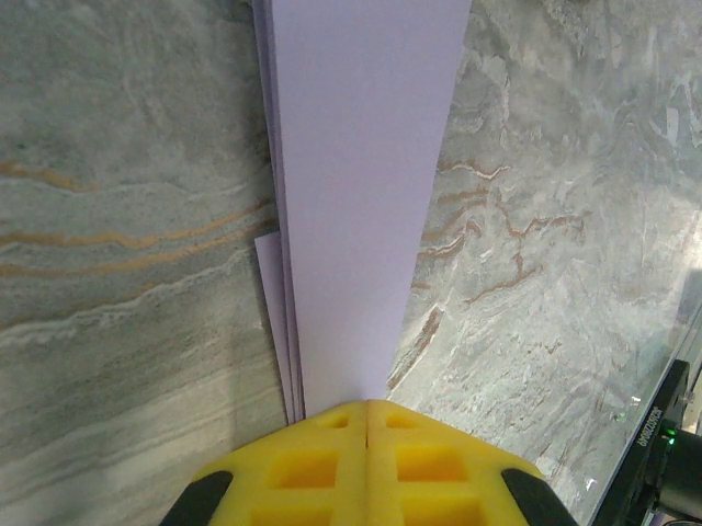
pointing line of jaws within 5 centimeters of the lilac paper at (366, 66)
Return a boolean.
false
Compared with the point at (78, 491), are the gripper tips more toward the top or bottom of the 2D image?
top
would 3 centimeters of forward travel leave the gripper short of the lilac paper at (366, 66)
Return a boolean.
false
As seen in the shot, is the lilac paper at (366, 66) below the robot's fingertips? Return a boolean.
false
